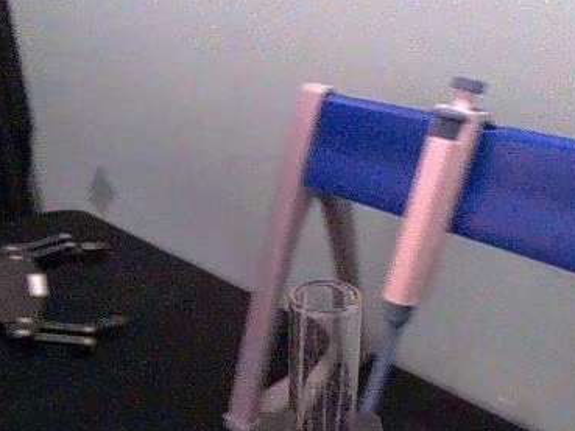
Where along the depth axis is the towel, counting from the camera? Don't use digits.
Not in the image
